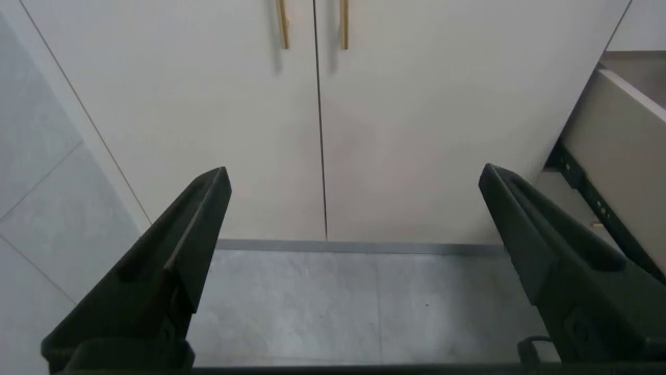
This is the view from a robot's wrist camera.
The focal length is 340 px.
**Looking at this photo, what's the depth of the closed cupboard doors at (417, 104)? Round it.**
About 56 centimetres.

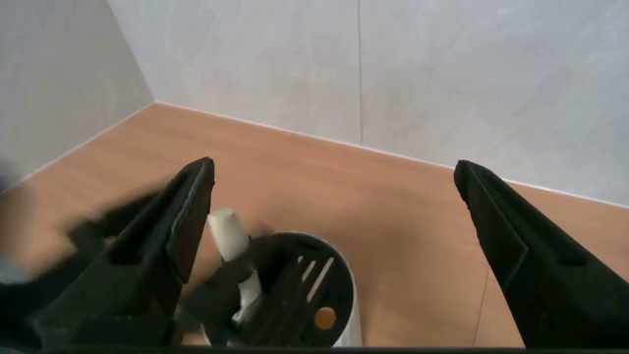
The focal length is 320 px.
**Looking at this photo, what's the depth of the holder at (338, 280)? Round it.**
About 31 centimetres.

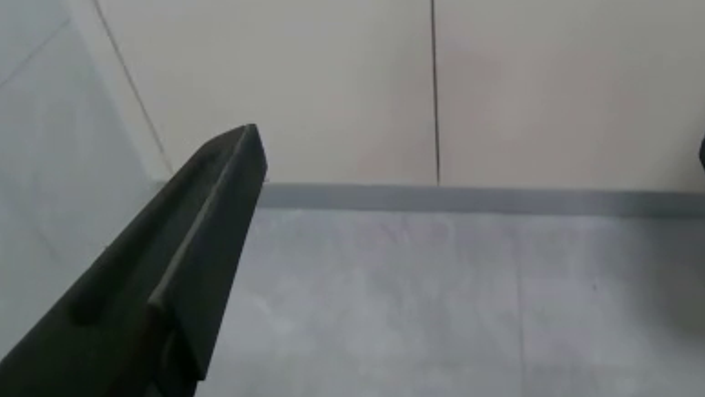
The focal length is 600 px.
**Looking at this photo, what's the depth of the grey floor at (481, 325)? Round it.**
About 86 centimetres.

